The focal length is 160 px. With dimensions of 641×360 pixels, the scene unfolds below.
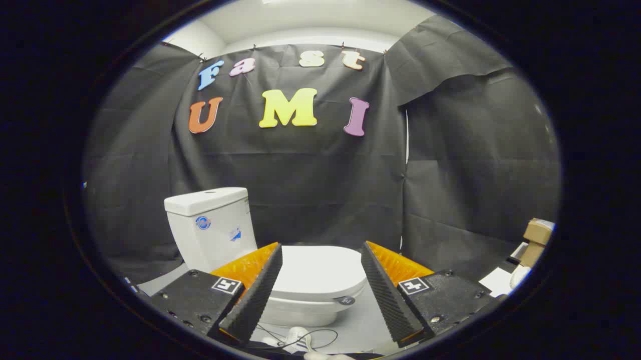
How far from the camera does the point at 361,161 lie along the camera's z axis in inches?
43.42

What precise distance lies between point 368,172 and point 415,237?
0.619 meters

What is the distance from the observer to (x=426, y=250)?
74.3 cm

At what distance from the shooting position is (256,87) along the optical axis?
3.063 feet

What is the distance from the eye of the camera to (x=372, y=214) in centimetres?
114.7

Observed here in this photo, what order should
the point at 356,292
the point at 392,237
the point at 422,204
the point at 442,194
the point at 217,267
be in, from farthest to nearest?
the point at 392,237 > the point at 422,204 > the point at 442,194 > the point at 356,292 > the point at 217,267

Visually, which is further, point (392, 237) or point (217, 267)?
point (392, 237)

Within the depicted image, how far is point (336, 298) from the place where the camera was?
366mm

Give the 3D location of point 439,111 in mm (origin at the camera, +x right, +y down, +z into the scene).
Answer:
(631, -448, 626)

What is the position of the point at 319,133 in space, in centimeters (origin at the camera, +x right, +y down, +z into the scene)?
(-3.6, -37.0, 103.0)

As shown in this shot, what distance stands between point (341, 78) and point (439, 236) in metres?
1.369

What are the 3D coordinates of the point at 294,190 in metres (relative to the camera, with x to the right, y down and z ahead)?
(-0.209, 0.064, 1.100)

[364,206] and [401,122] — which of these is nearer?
[401,122]

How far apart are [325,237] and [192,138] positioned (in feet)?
4.738

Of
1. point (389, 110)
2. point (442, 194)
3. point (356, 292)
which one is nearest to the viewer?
point (356, 292)

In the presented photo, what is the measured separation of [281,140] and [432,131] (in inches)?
37.75

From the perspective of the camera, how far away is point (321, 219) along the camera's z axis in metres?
1.159

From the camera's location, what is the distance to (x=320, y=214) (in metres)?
1.150

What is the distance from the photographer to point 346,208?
3.800ft

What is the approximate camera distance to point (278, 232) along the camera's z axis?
1.148 meters

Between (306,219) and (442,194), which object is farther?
(306,219)

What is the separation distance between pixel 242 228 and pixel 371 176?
2.945ft

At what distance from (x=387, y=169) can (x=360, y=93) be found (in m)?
0.679
